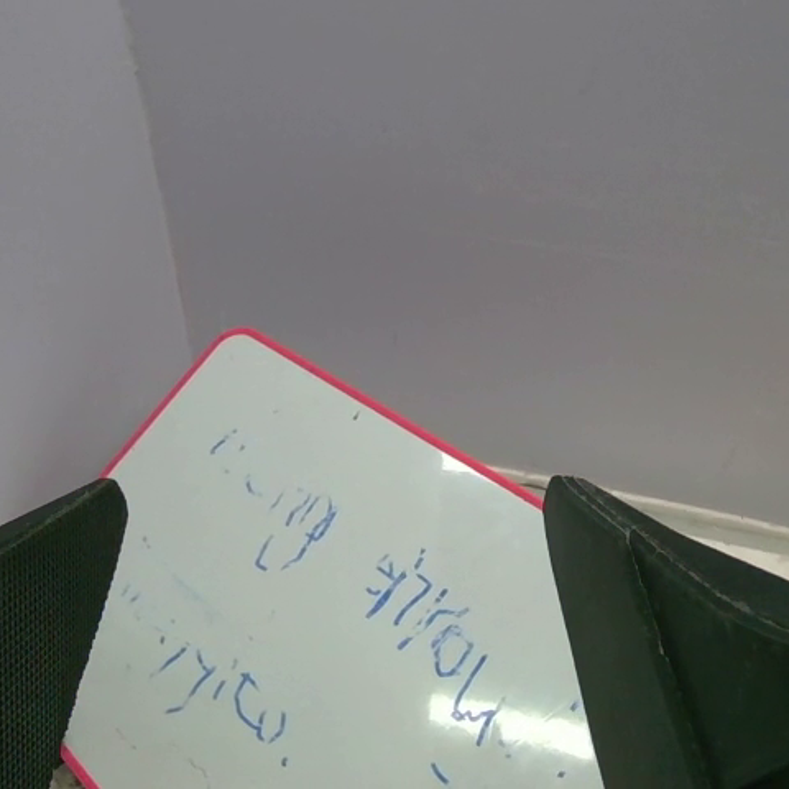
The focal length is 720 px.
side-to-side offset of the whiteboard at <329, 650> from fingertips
left 1.5 cm
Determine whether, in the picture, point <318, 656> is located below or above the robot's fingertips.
below
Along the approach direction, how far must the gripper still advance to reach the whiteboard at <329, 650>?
7.6 cm
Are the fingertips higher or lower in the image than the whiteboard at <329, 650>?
higher
